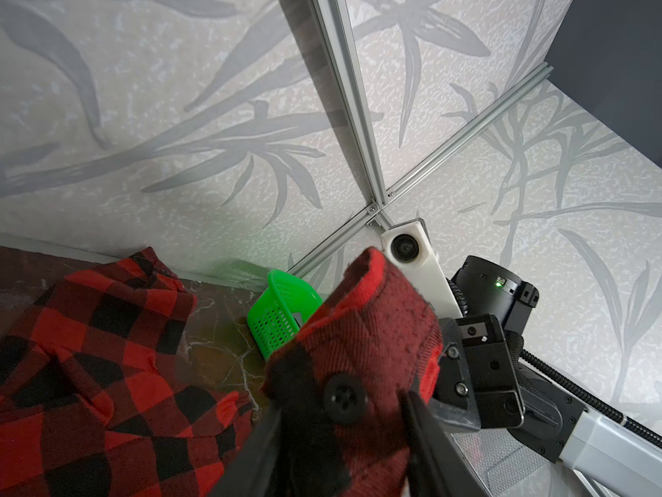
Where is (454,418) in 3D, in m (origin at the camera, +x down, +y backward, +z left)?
(0.090, -0.154, -0.071)

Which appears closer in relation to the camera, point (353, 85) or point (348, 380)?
point (348, 380)

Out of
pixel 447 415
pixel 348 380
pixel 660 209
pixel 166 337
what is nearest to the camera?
pixel 348 380

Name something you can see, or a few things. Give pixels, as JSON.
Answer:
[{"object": "buttoned band", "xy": [364, 336]}]

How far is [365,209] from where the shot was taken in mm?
781

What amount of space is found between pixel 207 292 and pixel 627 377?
0.874 m

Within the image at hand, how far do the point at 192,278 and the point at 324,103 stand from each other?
358 millimetres

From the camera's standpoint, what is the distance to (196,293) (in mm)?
485

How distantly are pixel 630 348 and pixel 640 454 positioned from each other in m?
0.508

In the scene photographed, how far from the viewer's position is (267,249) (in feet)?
2.159

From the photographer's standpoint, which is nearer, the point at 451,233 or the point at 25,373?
the point at 25,373

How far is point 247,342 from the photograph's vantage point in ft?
1.706

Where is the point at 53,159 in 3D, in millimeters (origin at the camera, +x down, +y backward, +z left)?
(-81, -287, 268)

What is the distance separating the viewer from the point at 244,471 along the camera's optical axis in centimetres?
6.3

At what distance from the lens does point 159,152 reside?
341 millimetres

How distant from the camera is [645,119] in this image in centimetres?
59.4

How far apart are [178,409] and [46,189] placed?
9.97 inches

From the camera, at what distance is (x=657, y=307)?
1.859 feet
